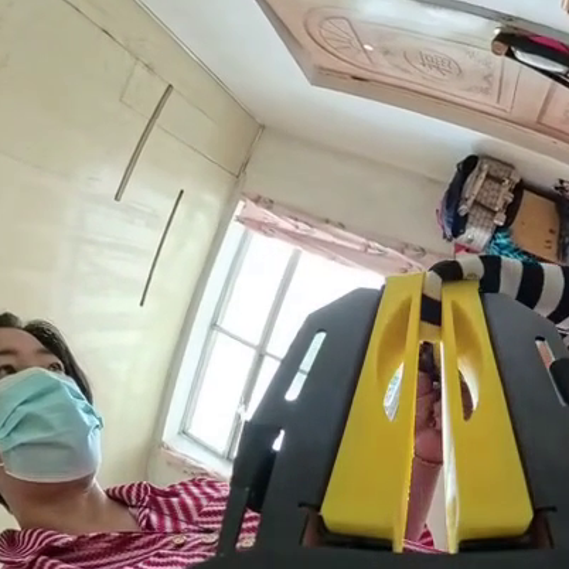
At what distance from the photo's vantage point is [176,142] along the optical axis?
8.715 ft

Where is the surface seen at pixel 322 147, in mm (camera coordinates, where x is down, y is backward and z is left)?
(-1075, -3062, -254)

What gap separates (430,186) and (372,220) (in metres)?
0.49

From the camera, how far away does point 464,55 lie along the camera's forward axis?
1292mm

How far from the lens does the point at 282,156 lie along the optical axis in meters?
3.21

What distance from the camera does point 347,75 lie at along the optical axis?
202.2 cm

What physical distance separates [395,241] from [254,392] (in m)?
1.80

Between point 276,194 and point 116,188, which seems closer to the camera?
point 116,188

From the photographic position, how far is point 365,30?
4.783 ft

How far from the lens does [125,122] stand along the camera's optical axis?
7.388ft

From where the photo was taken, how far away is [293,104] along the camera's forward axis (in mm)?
2577

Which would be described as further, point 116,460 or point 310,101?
point 116,460

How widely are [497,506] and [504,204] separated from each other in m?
2.14

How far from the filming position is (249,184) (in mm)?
3312

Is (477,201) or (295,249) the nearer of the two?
(477,201)

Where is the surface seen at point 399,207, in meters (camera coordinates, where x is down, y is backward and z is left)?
(-0.565, -2.751, -0.806)

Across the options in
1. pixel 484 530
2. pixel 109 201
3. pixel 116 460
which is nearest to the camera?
pixel 484 530

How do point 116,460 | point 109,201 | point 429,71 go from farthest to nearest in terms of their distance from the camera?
point 116,460 → point 109,201 → point 429,71

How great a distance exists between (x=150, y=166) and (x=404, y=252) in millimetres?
1801

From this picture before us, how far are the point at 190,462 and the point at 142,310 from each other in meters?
1.35

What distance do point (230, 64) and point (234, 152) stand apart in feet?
2.86

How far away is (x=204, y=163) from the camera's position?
2960mm

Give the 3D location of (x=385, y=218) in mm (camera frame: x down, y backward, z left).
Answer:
(-483, -2792, -711)
